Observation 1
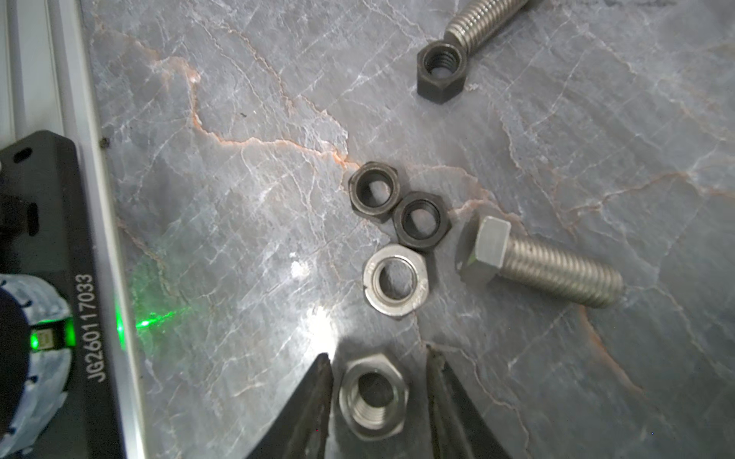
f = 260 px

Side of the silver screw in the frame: right.
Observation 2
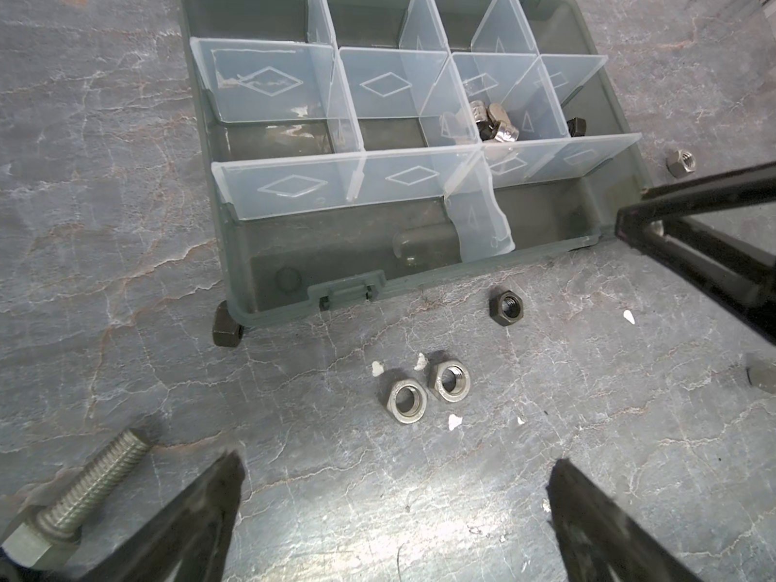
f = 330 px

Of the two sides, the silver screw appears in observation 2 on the left.
